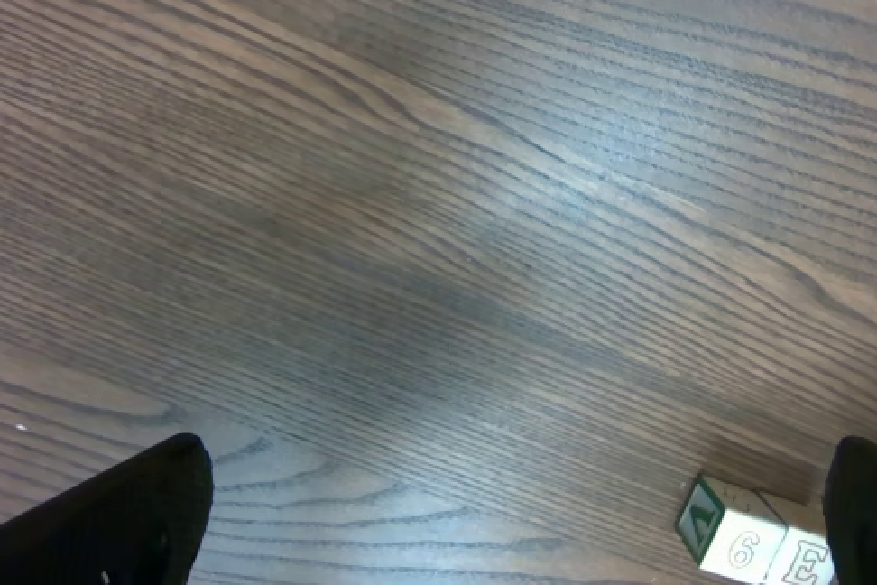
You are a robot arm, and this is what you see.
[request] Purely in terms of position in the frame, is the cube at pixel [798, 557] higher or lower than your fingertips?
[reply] Lower.
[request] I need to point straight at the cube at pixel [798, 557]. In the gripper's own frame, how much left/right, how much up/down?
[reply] Right by 0.127 m and down by 0.154 m.
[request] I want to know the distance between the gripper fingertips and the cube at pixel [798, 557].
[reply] 0.224 m.
